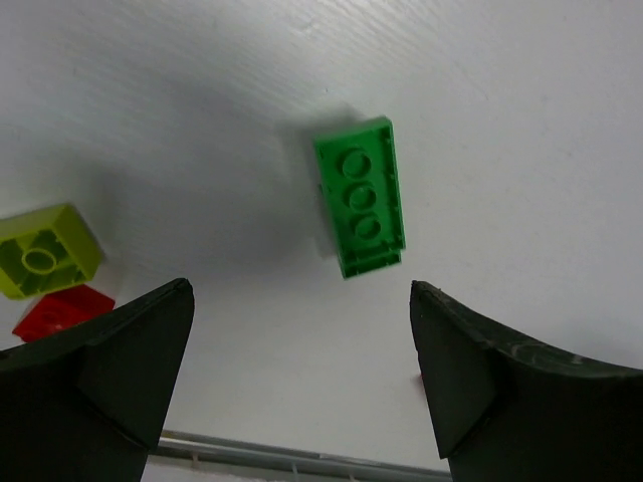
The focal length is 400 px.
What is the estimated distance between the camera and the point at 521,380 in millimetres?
68

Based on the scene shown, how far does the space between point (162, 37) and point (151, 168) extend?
5.5 centimetres

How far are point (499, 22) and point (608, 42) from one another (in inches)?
2.33

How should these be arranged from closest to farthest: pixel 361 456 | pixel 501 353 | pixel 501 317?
1. pixel 501 353
2. pixel 501 317
3. pixel 361 456

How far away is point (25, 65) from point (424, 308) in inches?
6.72

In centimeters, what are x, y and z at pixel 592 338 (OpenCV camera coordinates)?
(22.6, 7.7, 31.7)

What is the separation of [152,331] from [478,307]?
0.225m

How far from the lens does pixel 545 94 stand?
19.3cm

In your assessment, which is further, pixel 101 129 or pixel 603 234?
pixel 603 234

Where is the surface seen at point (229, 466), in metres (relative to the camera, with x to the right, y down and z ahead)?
(-0.070, 0.184, 0.325)

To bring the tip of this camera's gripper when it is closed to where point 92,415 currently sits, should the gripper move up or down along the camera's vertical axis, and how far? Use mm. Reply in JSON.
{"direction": "down", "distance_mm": 20}

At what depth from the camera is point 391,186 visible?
0.171 meters

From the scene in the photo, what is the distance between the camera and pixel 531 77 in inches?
7.36

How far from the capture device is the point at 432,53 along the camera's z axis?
0.566ft

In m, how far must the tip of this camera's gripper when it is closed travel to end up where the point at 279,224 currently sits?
0.064

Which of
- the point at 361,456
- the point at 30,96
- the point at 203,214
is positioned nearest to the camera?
the point at 30,96

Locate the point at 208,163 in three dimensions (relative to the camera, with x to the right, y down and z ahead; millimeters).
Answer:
(-49, -38, 181)

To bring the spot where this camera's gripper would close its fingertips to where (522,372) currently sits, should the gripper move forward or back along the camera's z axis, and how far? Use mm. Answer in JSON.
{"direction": "back", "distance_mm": 82}

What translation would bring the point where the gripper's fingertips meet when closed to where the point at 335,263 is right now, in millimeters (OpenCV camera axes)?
(17, -6, 77)

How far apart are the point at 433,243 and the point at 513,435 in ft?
0.552

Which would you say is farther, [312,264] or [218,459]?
[218,459]

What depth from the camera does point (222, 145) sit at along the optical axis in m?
0.178

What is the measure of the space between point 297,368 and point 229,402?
0.184 ft

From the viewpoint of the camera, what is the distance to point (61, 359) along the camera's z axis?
7.4 cm

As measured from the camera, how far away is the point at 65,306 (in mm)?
190

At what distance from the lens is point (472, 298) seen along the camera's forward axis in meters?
0.264

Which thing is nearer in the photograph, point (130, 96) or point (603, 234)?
point (130, 96)
